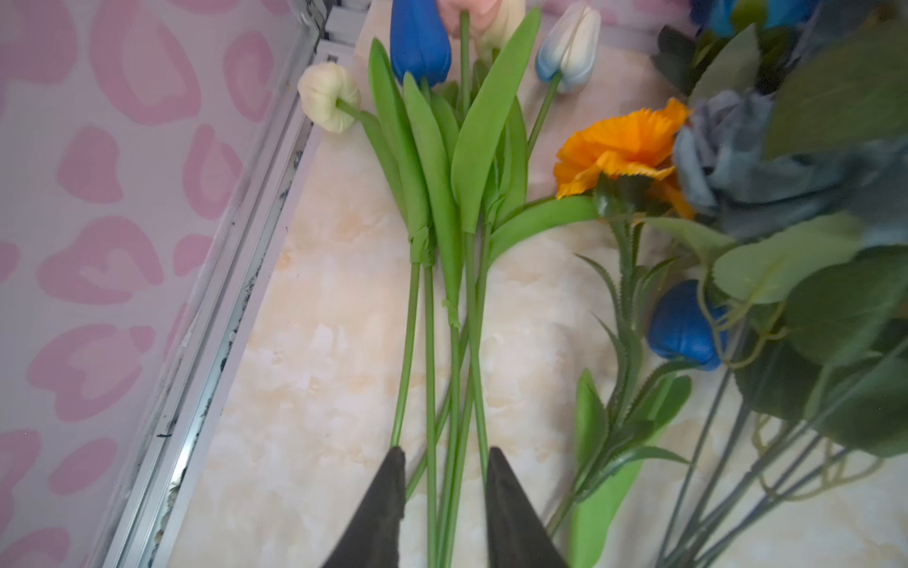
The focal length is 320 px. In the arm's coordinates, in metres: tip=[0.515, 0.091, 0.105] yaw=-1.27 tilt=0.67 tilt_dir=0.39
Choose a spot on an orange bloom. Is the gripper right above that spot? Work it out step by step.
Orange bloom: pixel (625, 145)
Going straight down, the gripper lands at: (449, 413)
Error right in the picture: about 0.084 m
Error up in the picture: about 0.118 m
Picture right, in the arm's axes = (cos(yaw), sin(yaw)) = (cos(-1.27), sin(-1.27)) = (0.296, -0.955)
Picture up, in the arm's axes = (-sin(yaw), cos(yaw)) = (0.955, 0.296)
Move = error right * picture right + error up * picture up = 0.084 * (0.296, -0.955) + 0.118 * (0.955, 0.296) = (0.138, -0.045) m
New position = tip + move = (0.515, 0.091) + (0.138, -0.045) = (0.653, 0.046) m
Length of the move = sqrt(0.138^2 + (-0.045)^2) = 0.145 m
Lined up (within 0.02 m)? 0.145 >= 0.02, so no
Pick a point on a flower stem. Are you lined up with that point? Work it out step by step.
Flower stem: pixel (556, 79)
Going straight down, the gripper lands at: (449, 413)
Error right in the picture: about 0.066 m
Error up in the picture: about 0.180 m
Picture right, in the arm's axes = (cos(yaw), sin(yaw)) = (cos(-1.27), sin(-1.27)) = (0.296, -0.955)
Picture up, in the arm's axes = (-sin(yaw), cos(yaw)) = (0.955, 0.296)
Move = error right * picture right + error up * picture up = 0.066 * (0.296, -0.955) + 0.180 * (0.955, 0.296) = (0.191, -0.010) m
New position = tip + move = (0.515, 0.091) + (0.191, -0.010) = (0.706, 0.081) m
Length of the move = sqrt(0.191^2 + (-0.010)^2) = 0.191 m
Lined up (within 0.02 m)? 0.191 >= 0.02, so no
